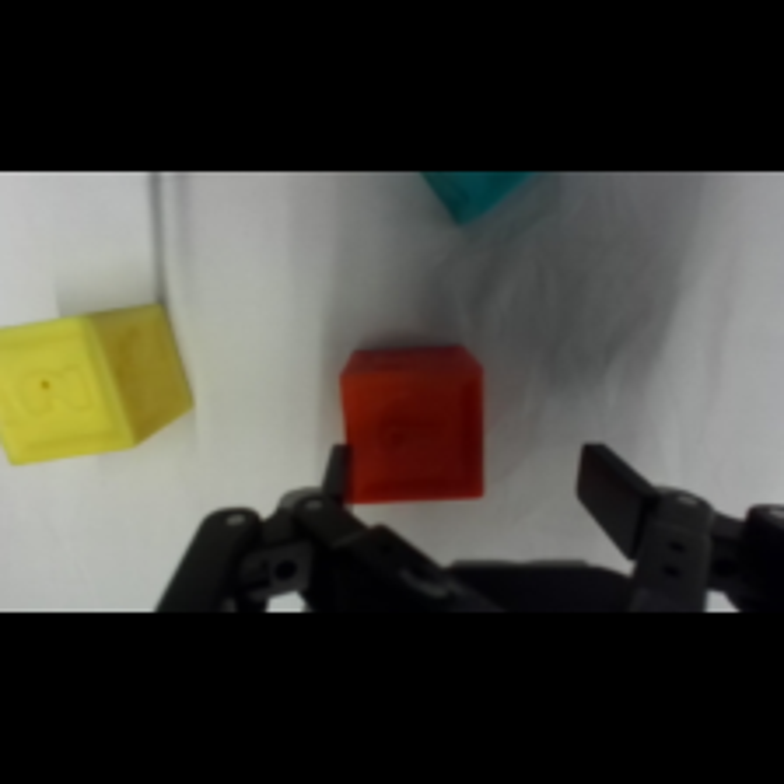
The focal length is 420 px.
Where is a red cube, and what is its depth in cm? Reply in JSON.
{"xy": [414, 421], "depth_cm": 16.7}
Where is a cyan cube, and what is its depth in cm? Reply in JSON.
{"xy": [481, 190], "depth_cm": 14.3}
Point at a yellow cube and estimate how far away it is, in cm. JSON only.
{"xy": [89, 386], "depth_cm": 16.9}
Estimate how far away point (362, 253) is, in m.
0.200
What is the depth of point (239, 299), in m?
0.207
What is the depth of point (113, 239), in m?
0.201
